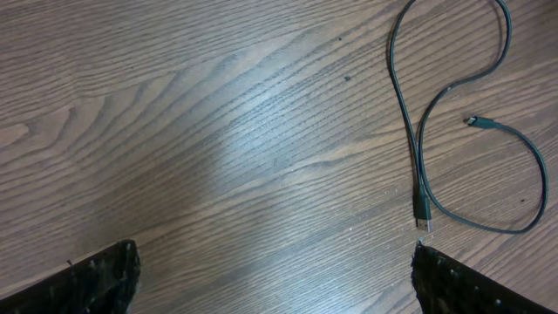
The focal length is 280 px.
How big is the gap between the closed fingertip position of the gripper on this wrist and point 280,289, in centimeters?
21.0

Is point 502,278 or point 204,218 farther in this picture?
point 502,278

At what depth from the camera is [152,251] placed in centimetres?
25.7

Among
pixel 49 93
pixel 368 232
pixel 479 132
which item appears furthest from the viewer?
pixel 479 132

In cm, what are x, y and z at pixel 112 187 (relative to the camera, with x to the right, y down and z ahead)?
(-14.9, 2.7, 25.0)

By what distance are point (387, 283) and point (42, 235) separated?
333 millimetres

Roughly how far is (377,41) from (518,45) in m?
0.179

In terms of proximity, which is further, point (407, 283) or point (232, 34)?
point (407, 283)

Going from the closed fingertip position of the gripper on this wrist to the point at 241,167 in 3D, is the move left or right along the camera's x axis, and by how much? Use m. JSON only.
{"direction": "left", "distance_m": 0.037}

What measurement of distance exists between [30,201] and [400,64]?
1.219 ft

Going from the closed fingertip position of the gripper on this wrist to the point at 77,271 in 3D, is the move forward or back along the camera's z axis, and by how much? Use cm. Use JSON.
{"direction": "back", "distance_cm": 2.6}

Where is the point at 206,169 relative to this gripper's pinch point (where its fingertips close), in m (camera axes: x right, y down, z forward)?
(-0.068, -0.023, 0.169)

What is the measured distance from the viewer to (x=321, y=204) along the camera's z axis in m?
0.287

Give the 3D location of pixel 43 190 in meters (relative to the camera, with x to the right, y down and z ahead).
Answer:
(-0.203, 0.028, 0.240)

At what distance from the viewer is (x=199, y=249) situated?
0.265 meters

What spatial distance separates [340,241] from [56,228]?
26.2 cm

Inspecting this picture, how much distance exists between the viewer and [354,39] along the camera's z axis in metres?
0.288

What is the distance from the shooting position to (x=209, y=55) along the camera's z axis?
0.262 m

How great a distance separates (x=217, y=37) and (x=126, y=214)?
18.1cm

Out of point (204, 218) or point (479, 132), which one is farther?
point (479, 132)

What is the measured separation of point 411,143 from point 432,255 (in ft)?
0.796

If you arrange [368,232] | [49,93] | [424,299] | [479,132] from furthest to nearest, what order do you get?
1. [479,132]
2. [368,232]
3. [49,93]
4. [424,299]

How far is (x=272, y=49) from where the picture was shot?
27.3 cm

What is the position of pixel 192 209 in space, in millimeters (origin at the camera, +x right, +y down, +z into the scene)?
(-82, 48, 263)

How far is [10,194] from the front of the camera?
0.772 feet

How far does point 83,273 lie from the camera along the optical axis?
0.069 m

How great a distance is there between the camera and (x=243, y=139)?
270mm
